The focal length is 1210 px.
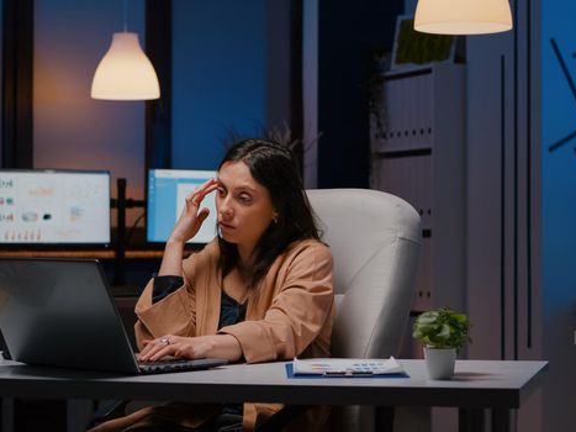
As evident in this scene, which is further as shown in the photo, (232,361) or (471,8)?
(471,8)

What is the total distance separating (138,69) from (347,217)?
9.44 feet

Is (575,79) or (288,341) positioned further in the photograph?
(575,79)

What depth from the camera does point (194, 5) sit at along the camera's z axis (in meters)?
6.51

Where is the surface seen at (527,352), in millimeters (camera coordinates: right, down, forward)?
(1061, 604, 5368)

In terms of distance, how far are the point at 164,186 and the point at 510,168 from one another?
1.57 m

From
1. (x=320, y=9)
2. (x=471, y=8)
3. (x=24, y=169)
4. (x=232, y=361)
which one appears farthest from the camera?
(x=320, y=9)

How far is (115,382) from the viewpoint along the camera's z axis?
1996mm

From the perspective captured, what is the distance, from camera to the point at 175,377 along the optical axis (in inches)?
80.8

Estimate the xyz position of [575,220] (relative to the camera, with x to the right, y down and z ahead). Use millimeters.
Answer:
(1283, 19, 5412)

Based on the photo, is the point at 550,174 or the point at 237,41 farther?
the point at 237,41

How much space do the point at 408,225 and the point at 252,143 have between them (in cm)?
41

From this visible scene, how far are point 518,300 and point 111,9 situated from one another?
2616mm

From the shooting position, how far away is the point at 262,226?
2.71m

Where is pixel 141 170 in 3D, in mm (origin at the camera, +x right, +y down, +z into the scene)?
(-781, -239, 6395)

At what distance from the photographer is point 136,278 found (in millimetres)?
5954

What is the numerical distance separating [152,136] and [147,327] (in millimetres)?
3829

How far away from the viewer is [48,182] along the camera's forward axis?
5.33 m

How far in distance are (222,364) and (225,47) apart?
4.47 m

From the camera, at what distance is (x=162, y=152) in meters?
6.40

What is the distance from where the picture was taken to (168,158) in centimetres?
641

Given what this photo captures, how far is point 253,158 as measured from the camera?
2710 millimetres

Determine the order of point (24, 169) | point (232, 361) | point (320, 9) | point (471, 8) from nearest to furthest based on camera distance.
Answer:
point (232, 361), point (471, 8), point (24, 169), point (320, 9)
